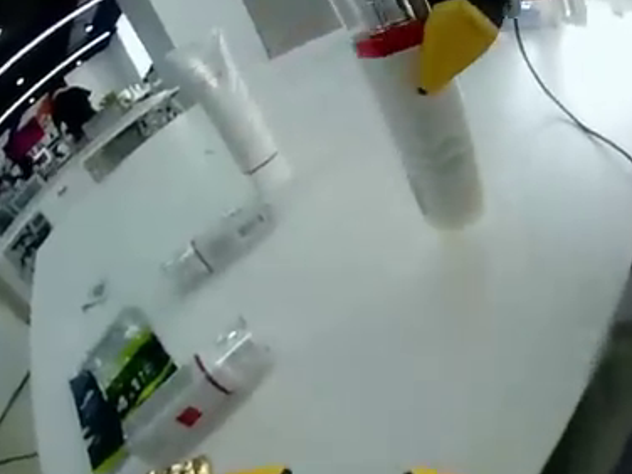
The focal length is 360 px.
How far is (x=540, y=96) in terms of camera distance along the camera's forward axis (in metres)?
0.358

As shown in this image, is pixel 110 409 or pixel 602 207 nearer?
pixel 602 207

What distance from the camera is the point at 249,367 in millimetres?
211

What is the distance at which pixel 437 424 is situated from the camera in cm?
15.0

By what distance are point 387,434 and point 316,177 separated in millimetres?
271

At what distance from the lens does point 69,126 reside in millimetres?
3176

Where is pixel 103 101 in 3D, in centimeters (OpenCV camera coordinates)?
(-277.1, -190.6, 383.2)

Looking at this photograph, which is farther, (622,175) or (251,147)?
(251,147)

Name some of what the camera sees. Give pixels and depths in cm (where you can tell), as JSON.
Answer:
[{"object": "white table", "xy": [367, 326], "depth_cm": 21.1}, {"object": "small clear bottle", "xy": [224, 232]}, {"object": "black cable", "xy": [582, 125]}, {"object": "white tube", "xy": [227, 106], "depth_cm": 32.2}]

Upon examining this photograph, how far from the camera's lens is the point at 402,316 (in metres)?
0.207

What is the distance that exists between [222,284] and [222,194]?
0.559 feet

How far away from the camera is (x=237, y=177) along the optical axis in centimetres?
45.4

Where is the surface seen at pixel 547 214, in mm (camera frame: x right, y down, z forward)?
(167, -24, 222)

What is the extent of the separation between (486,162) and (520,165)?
0.103 ft

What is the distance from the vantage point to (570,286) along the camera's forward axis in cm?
17.4

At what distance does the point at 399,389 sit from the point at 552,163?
0.239 meters

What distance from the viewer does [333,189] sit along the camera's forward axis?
341 mm

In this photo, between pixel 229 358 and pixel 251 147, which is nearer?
pixel 229 358
